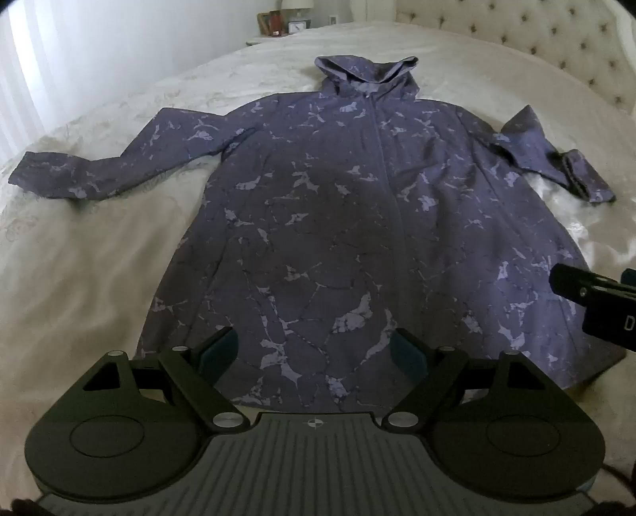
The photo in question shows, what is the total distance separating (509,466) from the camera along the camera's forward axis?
0.040 m

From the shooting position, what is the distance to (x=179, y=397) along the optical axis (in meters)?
0.071

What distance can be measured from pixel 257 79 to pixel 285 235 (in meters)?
0.525

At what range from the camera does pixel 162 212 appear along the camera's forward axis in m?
0.309

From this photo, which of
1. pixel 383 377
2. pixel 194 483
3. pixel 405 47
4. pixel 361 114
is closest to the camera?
pixel 194 483

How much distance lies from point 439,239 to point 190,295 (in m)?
0.231

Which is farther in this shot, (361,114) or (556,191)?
(361,114)

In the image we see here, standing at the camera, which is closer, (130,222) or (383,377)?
(383,377)

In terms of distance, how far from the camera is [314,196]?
0.308m

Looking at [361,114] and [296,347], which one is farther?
[361,114]

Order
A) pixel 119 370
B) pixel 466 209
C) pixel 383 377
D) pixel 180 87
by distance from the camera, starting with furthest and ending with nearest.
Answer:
pixel 180 87, pixel 466 209, pixel 383 377, pixel 119 370

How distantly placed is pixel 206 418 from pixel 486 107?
0.741m

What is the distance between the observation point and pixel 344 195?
1.014 ft

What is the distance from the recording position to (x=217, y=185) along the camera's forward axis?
0.323 meters

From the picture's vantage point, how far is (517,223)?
0.274m

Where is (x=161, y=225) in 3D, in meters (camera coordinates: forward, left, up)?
(0.297, 0.168, 0.046)

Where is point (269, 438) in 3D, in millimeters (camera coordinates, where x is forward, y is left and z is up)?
(56, 9, -37)

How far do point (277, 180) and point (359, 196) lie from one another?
0.311ft

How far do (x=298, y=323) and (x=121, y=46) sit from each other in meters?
1.556

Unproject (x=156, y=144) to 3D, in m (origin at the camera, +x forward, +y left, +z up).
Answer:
(0.384, 0.240, 0.189)

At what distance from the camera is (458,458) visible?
4.6 centimetres

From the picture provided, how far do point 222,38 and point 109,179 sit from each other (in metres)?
1.463

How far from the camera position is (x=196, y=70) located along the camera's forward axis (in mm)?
673
